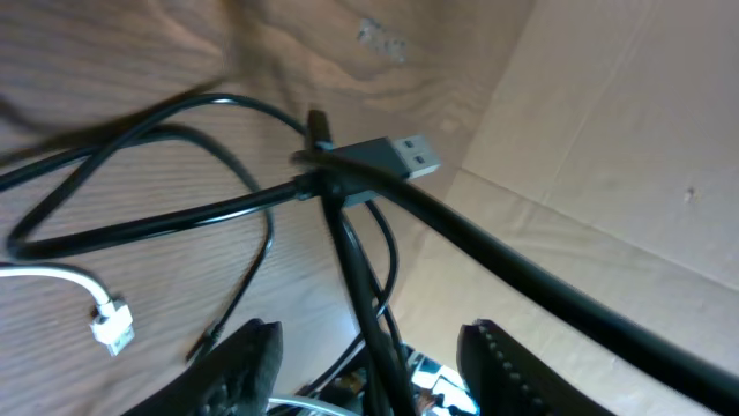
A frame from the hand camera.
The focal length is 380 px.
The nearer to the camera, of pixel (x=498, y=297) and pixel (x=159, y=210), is pixel (x=159, y=210).
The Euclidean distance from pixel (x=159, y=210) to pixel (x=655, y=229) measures 752 mm.
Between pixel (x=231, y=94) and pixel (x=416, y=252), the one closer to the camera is pixel (x=231, y=94).
